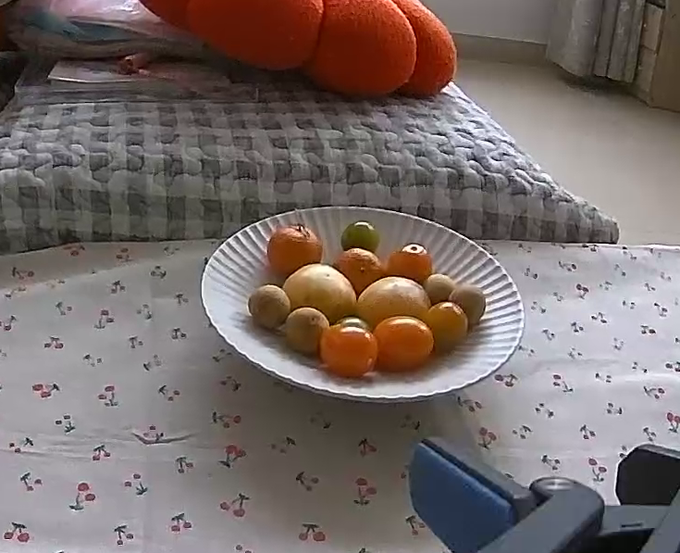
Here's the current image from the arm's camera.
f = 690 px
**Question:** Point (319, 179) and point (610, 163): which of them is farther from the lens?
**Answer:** Point (610, 163)

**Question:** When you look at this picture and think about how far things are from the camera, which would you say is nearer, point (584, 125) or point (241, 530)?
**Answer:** Point (241, 530)

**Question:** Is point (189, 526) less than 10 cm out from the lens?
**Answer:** No

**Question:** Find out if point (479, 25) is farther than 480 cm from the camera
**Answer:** No

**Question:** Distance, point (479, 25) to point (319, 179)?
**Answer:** About 222.5 cm

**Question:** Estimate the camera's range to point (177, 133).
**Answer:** About 57.9 cm

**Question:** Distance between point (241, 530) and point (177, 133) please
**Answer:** About 36.3 cm

